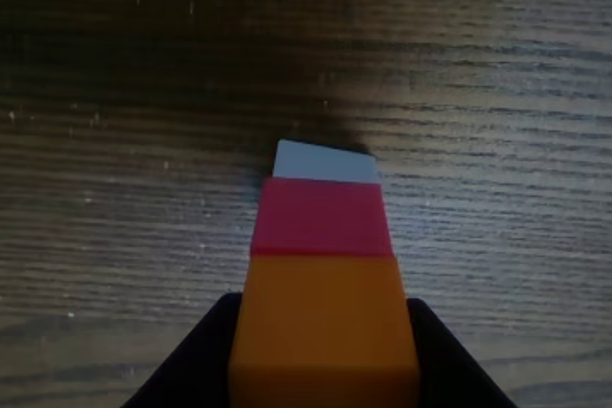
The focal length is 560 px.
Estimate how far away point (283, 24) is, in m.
0.135
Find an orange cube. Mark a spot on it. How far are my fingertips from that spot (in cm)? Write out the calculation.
Where the fingertips would meet: pixel (316, 330), depth ≈ 9.6 cm
Orange cube: pixel (321, 362), depth ≈ 7.3 cm
Forward = object depth − fingertip depth = 7.3 − 9.6 = -2.3 cm
Right of the fingertips ≈ 0.1 cm
Down from the fingertips ≈ -0.4 cm
Straight-line distance = √(forward² + right² + down²) = √((-2.3)² + 0.1² + (-0.4)²) = 2.3 cm
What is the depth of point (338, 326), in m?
0.079
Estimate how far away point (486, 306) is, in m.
0.164
